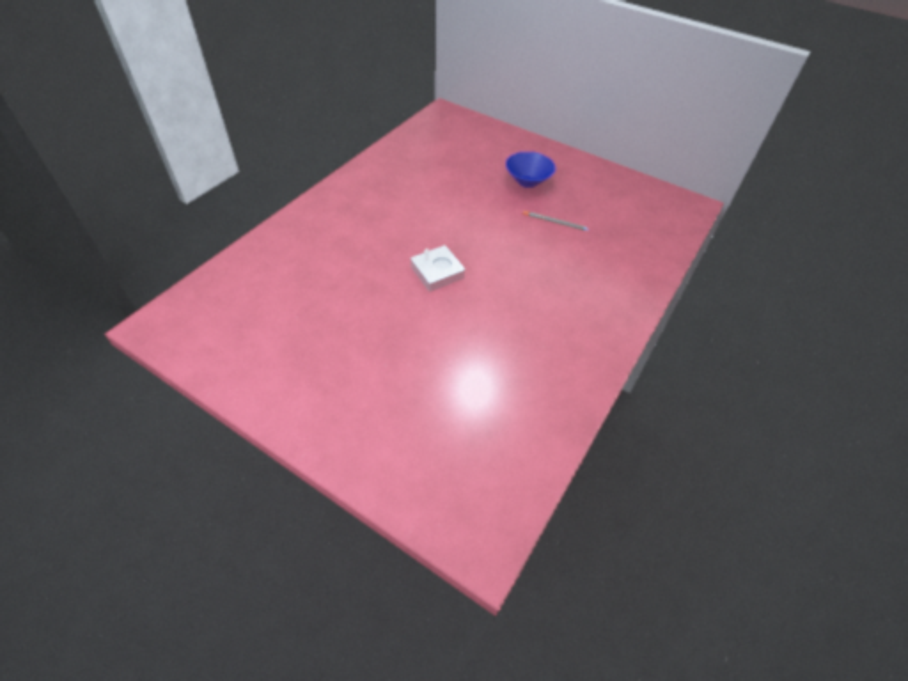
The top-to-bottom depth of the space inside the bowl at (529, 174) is 4 centimetres.
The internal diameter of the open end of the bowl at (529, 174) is 10 centimetres.
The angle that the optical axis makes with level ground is 51 deg.
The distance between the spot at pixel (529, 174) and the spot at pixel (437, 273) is 38 centimetres.
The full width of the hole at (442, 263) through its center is 3 centimetres.
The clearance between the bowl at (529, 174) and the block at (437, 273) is 24 centimetres.
